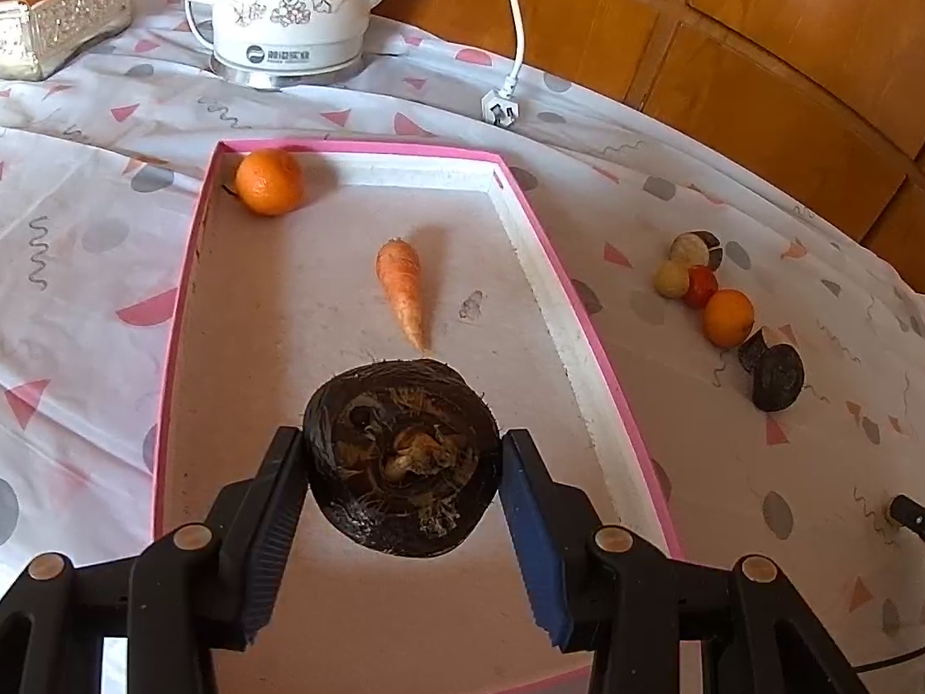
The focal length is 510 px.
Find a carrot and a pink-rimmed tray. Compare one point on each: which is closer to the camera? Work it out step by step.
Carrot: pixel (403, 294), depth ≈ 24.6 cm
Pink-rimmed tray: pixel (183, 310), depth ≈ 20.5 cm
Comparison: 20.5 < 24.6
Answer: pink-rimmed tray
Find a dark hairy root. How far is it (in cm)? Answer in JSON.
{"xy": [403, 459], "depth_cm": 9.8}
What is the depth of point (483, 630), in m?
0.159
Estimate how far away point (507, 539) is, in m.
0.185
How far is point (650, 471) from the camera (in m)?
0.183
